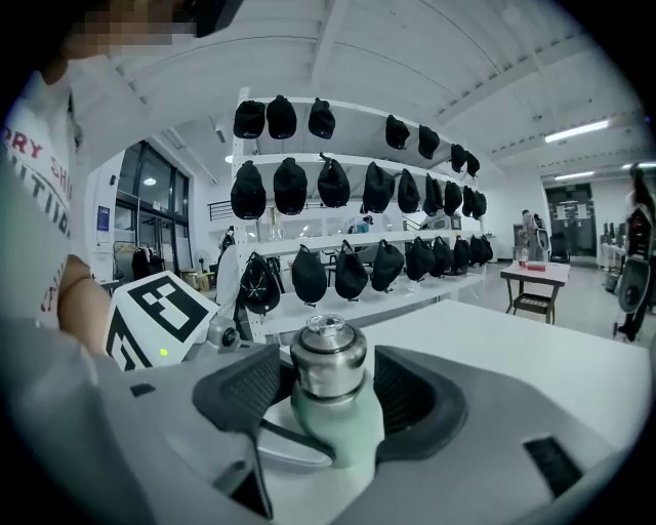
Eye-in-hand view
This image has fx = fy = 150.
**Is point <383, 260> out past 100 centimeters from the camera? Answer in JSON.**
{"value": false}

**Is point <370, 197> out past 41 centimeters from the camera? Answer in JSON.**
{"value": true}

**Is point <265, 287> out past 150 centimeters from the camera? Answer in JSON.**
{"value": false}

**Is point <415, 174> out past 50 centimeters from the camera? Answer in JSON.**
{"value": true}

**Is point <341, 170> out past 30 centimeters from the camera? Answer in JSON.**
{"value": true}

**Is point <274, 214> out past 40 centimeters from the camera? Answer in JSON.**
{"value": true}

